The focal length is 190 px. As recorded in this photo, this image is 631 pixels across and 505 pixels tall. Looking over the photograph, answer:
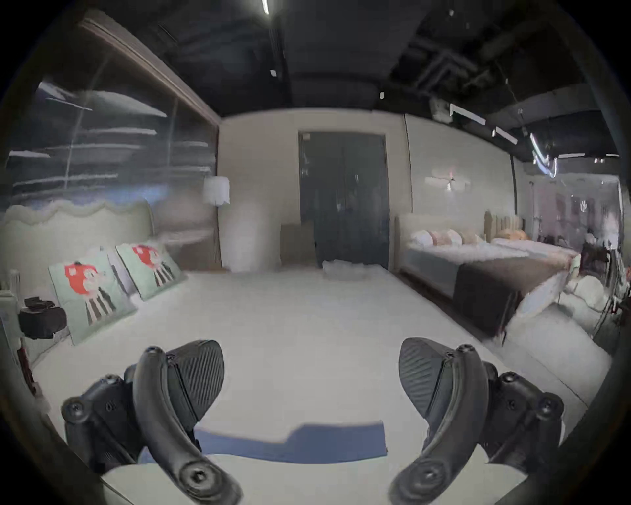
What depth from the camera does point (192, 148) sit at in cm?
191.3

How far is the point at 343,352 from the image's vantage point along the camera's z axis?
487 mm

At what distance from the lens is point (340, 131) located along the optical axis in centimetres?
262.3

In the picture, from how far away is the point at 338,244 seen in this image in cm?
295.0

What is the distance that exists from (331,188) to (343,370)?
8.923ft

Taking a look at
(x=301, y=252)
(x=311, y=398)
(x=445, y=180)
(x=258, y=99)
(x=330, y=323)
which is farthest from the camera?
(x=445, y=180)

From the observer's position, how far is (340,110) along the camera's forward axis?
254.0 cm

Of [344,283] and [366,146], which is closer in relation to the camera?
[344,283]

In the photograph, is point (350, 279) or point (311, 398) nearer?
point (311, 398)

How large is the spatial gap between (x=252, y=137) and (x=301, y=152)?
87.9 cm

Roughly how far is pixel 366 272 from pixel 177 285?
1248mm

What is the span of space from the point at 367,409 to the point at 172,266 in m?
1.35

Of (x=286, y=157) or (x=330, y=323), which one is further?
(x=286, y=157)

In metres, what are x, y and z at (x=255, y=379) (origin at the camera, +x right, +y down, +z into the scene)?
(-0.147, 0.309, 0.379)

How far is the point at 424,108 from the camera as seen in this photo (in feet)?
8.36

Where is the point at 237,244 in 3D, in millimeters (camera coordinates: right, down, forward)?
(-1239, -142, 2813)

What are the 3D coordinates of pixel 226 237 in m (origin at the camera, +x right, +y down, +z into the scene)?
(-1.427, -0.259, 2.778)

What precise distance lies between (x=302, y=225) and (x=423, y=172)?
245.2 centimetres

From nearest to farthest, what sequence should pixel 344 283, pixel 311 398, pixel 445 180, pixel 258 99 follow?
pixel 311 398 < pixel 344 283 < pixel 258 99 < pixel 445 180

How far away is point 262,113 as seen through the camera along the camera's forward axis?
2488 mm

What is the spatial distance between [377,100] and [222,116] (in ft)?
9.07

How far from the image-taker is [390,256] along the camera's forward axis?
3042 mm

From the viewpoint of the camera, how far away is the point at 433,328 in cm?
54.1
